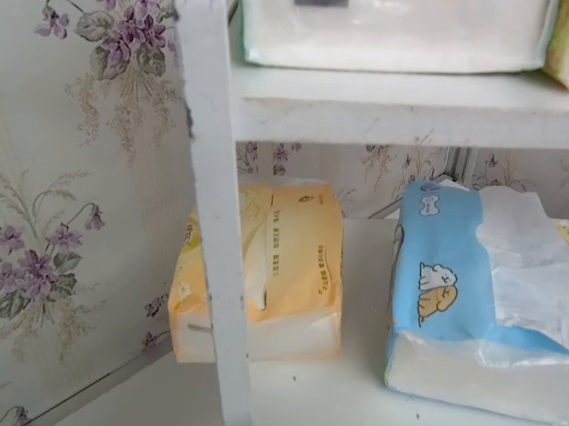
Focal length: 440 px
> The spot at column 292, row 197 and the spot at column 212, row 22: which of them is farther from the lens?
the spot at column 292, row 197
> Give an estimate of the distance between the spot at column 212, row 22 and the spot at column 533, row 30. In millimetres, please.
94 mm
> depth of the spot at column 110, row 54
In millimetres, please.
357 mm
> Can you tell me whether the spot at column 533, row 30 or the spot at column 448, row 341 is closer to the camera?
the spot at column 533, row 30
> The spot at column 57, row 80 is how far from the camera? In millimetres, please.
343 mm
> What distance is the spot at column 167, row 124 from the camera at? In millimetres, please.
414 mm
